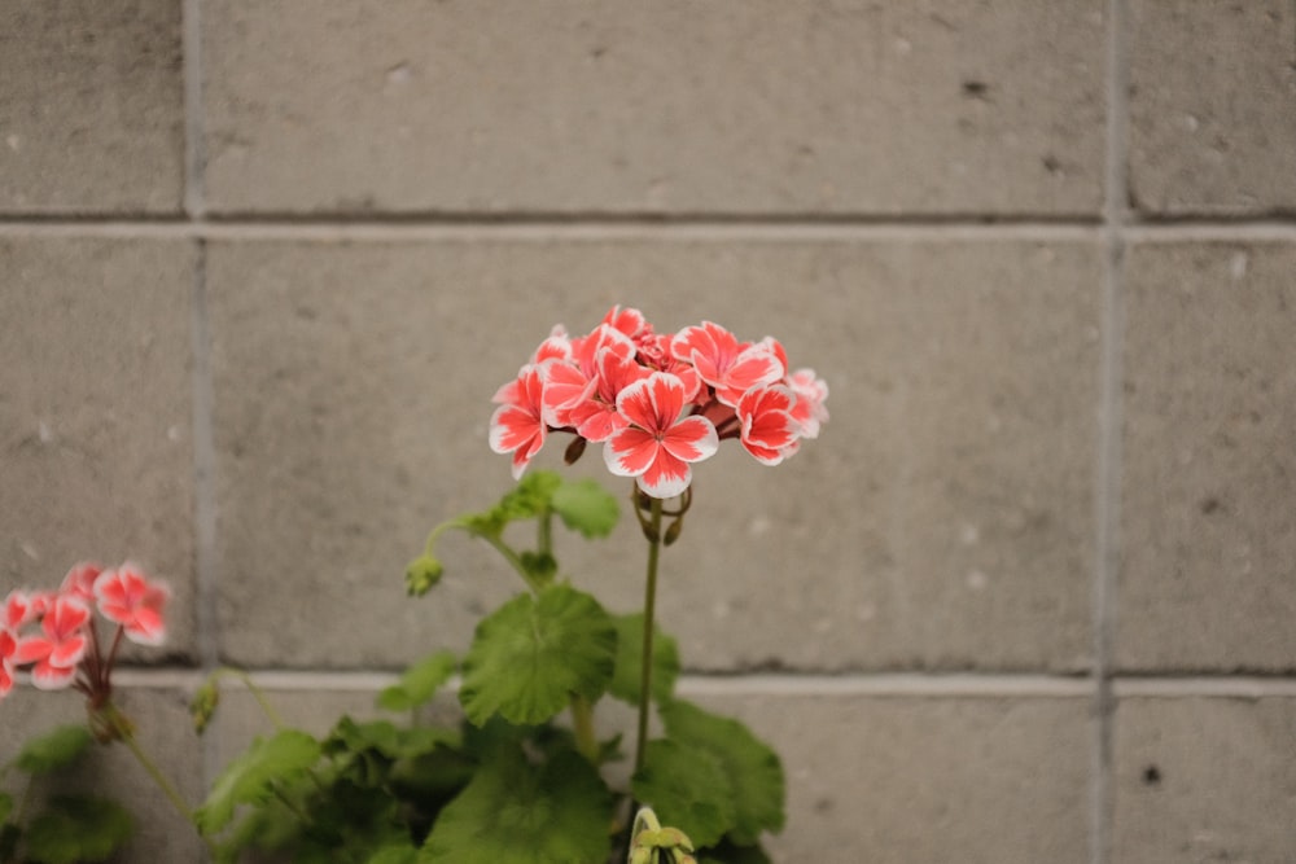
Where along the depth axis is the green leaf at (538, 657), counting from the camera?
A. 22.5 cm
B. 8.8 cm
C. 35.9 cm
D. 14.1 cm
C

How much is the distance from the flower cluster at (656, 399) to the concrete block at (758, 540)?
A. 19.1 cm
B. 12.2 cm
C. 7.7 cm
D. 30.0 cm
A

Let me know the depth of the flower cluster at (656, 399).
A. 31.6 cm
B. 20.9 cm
A

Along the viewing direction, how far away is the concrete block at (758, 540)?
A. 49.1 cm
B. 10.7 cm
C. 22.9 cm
A

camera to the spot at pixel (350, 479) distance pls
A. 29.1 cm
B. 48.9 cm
B

